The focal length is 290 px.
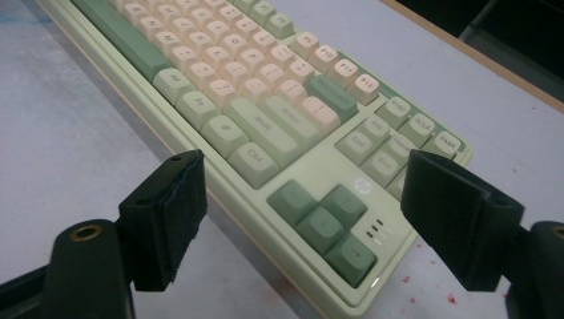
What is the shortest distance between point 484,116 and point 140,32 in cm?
31.9

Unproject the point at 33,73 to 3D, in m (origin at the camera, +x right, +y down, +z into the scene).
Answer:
(-0.157, -0.054, 0.182)

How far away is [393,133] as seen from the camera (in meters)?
0.188

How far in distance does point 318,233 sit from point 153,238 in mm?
83

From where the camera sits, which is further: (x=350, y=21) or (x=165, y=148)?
(x=350, y=21)

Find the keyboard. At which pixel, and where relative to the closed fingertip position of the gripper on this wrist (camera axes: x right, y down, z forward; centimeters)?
(266, 100), offset (-1.8, -4.2, 6.3)

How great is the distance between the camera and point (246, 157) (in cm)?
14.8

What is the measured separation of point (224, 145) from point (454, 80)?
29.0cm

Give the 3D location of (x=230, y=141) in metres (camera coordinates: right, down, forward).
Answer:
(-0.026, -0.009, 0.152)

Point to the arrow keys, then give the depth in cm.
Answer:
[326, 215], 13.8 cm

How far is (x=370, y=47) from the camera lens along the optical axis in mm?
319

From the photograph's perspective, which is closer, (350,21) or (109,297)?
(109,297)

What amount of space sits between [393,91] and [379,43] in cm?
14.4

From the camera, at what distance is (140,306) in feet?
0.402

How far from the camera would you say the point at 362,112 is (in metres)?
0.196

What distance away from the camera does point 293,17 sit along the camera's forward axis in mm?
315

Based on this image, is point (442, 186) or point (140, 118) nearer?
point (442, 186)

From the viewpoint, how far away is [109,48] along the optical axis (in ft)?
0.599

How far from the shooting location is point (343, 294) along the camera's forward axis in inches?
4.92
